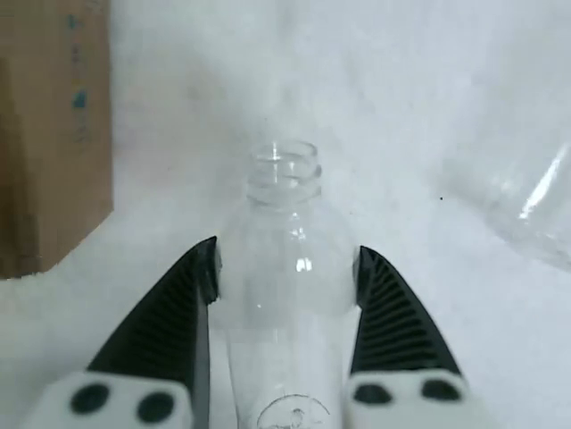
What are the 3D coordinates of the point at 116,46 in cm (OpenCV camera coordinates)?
(-6.0, -5.7, 13.6)

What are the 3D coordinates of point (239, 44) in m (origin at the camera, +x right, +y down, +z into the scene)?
(-0.018, -0.057, 0.134)

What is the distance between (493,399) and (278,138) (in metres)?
0.160

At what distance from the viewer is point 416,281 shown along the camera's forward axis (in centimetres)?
17.0

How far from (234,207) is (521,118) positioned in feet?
0.359

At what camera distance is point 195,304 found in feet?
0.351

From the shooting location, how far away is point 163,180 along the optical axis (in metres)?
0.156

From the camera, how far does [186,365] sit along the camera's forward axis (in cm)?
8.7

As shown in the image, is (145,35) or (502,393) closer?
(145,35)

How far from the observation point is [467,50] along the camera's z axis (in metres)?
0.133

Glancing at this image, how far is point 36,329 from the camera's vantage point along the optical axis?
186mm

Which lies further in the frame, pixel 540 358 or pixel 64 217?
pixel 540 358

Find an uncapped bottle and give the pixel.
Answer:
(285,210)

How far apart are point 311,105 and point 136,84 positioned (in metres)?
0.062

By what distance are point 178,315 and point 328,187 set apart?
3.01 inches

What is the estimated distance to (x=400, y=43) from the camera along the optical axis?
0.133 meters

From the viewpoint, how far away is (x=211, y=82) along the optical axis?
14.0 centimetres

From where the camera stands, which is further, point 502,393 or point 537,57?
point 502,393
